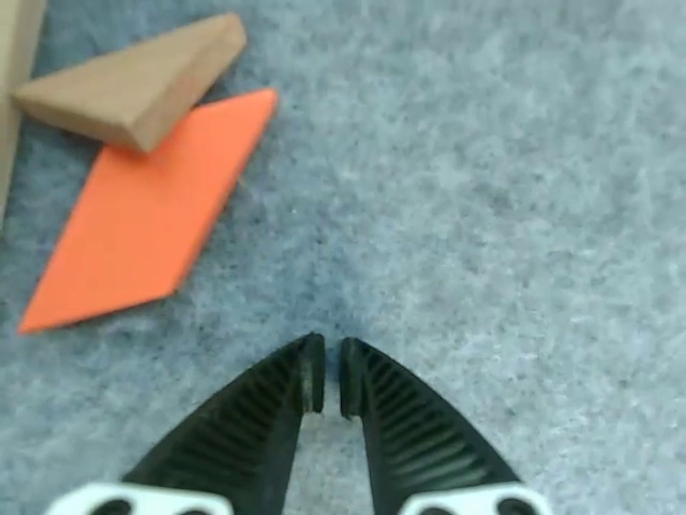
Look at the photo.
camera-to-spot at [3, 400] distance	11.3 centimetres
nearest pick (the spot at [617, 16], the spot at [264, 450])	the spot at [264, 450]
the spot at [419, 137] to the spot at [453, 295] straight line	3.8 centimetres
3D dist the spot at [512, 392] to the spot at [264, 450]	6.7 centimetres
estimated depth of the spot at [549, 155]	11.2 centimetres
